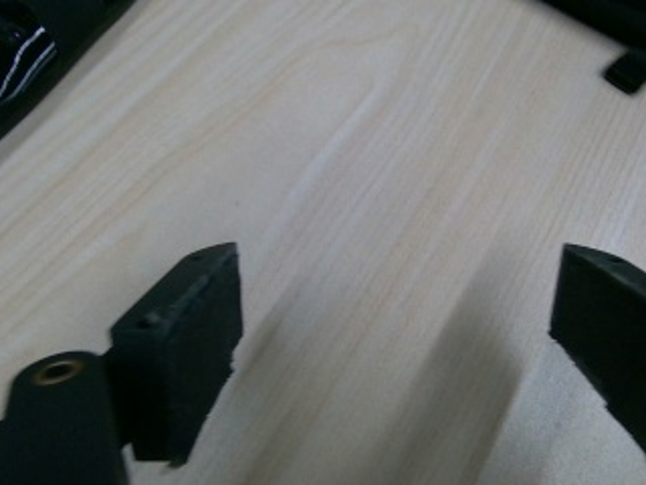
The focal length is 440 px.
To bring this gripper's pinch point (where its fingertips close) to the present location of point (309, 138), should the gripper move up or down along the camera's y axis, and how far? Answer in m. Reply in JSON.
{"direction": "up", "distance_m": 0.041}

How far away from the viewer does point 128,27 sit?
161 millimetres

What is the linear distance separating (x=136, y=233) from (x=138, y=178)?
1.8cm

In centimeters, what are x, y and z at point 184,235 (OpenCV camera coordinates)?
(-3.9, -0.2, 12.9)

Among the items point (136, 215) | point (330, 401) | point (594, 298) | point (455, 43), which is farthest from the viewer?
point (455, 43)

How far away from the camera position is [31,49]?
14.4 centimetres

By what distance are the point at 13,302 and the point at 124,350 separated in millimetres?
81

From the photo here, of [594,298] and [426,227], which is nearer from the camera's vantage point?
[594,298]

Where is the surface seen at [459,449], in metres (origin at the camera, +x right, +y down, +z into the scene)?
(0.033, 0.051, 0.104)

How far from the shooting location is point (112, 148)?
0.462 feet

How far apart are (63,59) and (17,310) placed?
3.23 inches

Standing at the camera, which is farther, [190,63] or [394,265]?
[190,63]

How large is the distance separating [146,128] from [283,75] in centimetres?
4.8

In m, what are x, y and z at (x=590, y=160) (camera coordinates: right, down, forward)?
(0.085, -0.026, 0.133)

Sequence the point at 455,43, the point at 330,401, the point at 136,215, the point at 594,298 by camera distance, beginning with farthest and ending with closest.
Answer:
1. the point at 455,43
2. the point at 136,215
3. the point at 330,401
4. the point at 594,298

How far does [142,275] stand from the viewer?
0.124m

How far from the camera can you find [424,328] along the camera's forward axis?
11.6 centimetres

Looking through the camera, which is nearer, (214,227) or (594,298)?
(594,298)

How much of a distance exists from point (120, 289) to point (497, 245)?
0.348 ft

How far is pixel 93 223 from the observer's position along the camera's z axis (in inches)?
5.17

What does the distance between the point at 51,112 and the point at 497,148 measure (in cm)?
14.4

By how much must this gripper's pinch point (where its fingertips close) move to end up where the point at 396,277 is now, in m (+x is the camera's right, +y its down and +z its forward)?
(0.002, 0.002, 0.009)

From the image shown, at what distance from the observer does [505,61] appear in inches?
5.87

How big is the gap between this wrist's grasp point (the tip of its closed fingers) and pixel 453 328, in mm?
22

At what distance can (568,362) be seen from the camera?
11.0cm

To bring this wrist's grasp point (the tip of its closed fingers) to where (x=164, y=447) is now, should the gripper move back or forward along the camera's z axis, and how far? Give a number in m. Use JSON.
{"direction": "back", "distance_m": 0.045}

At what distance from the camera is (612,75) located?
14.3 centimetres
